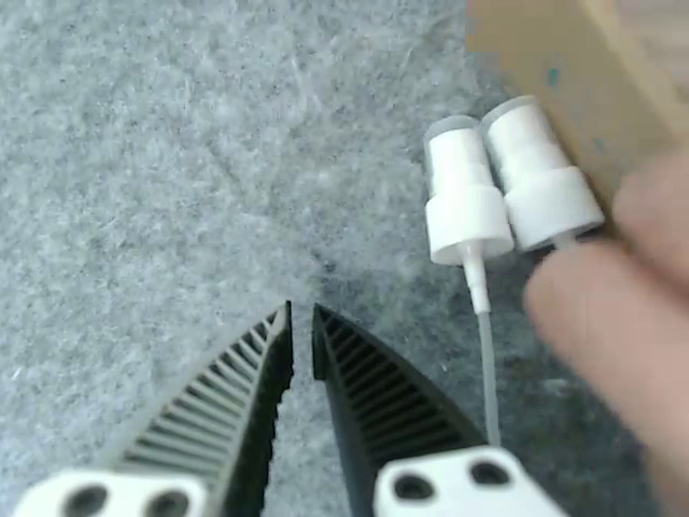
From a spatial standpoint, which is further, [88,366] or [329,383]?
[88,366]

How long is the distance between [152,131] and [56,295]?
5.9cm

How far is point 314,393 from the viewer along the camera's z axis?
13.7cm

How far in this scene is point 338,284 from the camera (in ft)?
0.46

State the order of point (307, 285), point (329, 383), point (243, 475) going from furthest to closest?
1. point (307, 285)
2. point (329, 383)
3. point (243, 475)

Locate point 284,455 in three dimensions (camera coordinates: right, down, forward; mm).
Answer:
(-17, 53, 135)

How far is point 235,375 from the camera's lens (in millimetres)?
102

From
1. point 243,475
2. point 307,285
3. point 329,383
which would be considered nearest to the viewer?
point 243,475

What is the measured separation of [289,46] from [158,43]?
4.4 centimetres

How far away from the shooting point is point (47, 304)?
15.2 cm

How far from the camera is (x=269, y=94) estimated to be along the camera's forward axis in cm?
15.4

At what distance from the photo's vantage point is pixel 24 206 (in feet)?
0.52

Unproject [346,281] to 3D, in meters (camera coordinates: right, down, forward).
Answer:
(0.000, 0.005, 0.141)

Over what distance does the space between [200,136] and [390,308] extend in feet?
0.27

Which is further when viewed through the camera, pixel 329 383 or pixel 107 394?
pixel 107 394

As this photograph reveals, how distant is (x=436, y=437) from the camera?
8.7cm

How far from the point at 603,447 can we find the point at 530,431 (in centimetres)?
1.8

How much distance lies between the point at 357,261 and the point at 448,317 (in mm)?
30

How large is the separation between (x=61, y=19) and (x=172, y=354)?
123mm

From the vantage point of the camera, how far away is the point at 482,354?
0.13 meters

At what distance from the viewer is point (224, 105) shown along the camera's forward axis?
0.15 meters

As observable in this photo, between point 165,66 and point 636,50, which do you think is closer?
point 636,50

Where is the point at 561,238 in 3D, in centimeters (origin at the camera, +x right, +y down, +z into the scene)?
(5.2, -0.6, 11.6)
